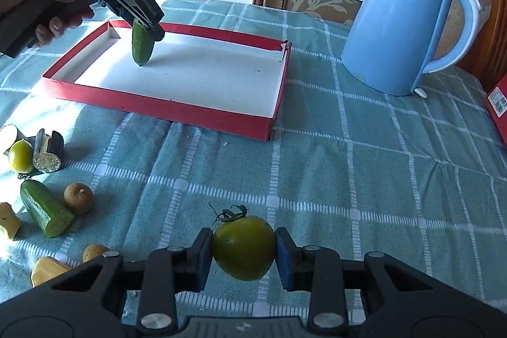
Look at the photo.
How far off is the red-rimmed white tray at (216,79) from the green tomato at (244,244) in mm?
302 mm
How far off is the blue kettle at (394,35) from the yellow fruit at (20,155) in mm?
522 mm
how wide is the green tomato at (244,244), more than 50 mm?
nope
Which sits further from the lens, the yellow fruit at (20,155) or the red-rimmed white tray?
the red-rimmed white tray
